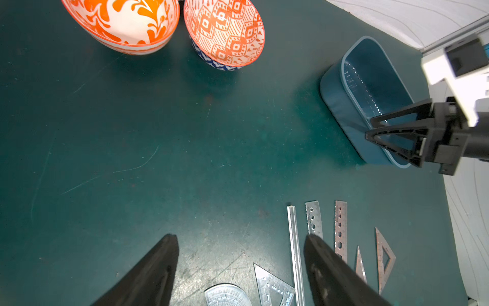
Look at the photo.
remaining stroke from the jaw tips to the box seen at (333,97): 281 mm
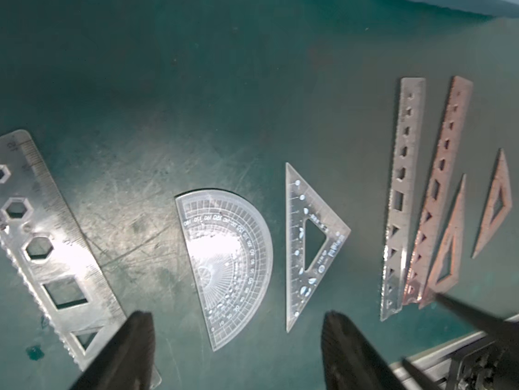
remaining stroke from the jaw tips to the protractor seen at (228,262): 88 mm
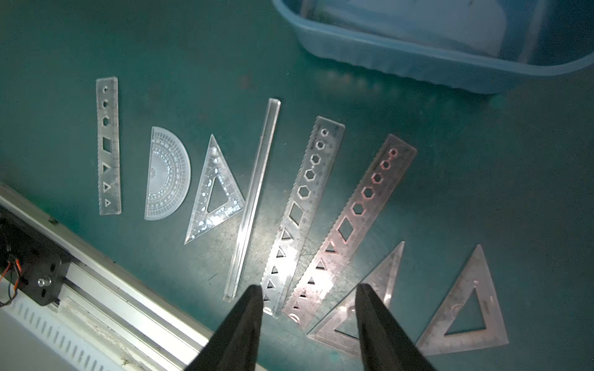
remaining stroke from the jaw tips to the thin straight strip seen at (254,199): 143 mm
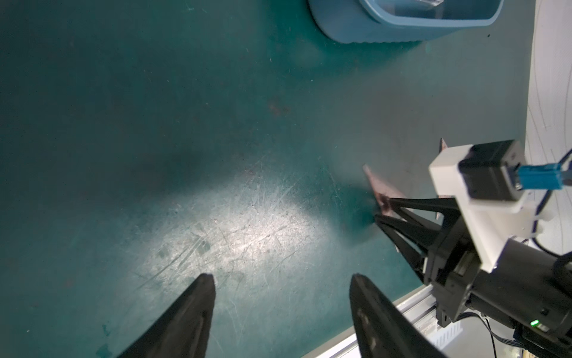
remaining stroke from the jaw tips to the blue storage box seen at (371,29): 150 mm
